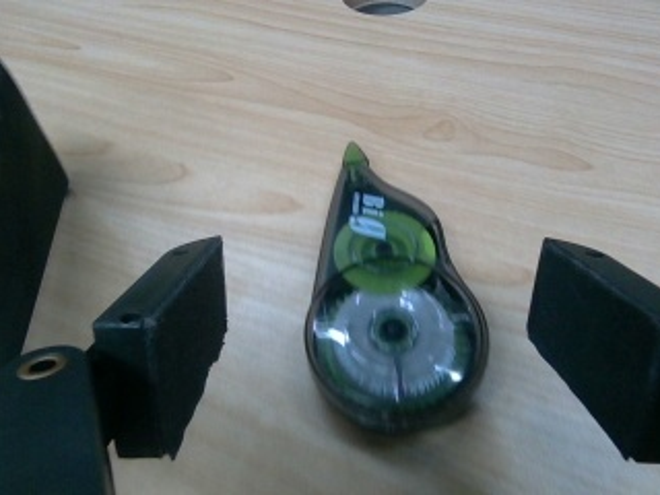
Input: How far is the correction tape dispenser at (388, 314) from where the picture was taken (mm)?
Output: ~122 mm
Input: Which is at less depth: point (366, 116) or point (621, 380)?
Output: point (621, 380)
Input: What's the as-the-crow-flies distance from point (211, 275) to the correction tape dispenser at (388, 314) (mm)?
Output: ~52 mm
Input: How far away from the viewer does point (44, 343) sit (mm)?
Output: ~140 mm
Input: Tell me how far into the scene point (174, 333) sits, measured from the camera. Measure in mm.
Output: ~73 mm
